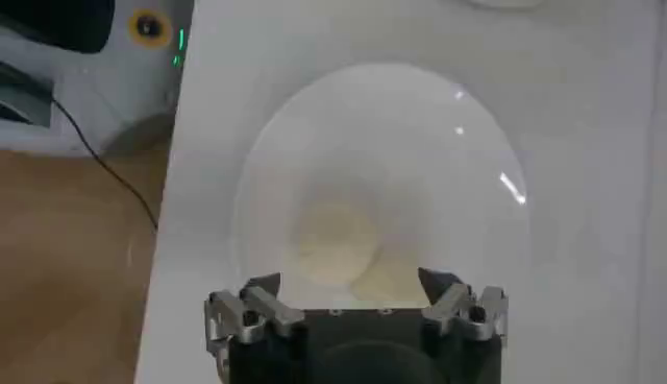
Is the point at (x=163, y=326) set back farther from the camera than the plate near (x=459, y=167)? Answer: No
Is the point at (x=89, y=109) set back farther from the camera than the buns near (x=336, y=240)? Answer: Yes
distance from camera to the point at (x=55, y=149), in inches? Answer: Roughly 28.6 in from the viewpoint.
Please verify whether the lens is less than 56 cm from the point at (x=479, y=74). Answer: Yes
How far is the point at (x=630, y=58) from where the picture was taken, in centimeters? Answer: Looks like 44.5 cm.
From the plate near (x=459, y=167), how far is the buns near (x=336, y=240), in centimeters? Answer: My estimate is 15.4 cm.
